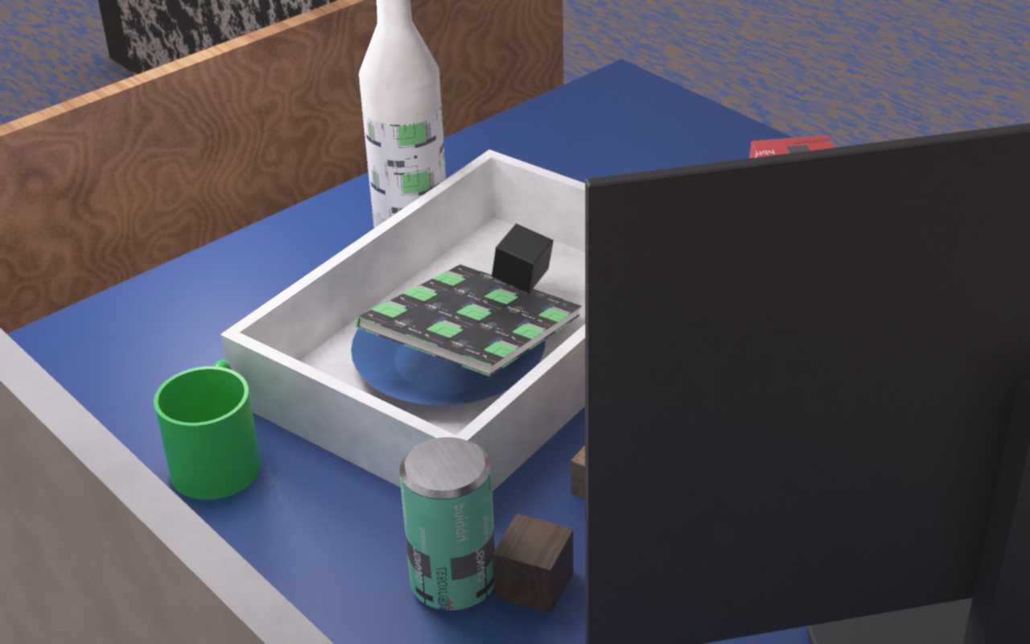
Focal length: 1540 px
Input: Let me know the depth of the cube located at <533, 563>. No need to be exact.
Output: Roughly 1.1 m
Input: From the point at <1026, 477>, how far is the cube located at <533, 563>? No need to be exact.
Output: Roughly 0.4 m
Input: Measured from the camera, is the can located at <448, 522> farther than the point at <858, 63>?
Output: No
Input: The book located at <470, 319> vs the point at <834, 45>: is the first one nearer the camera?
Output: Yes
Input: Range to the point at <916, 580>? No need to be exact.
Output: Roughly 1.0 m
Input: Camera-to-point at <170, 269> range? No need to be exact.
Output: Roughly 1.5 m
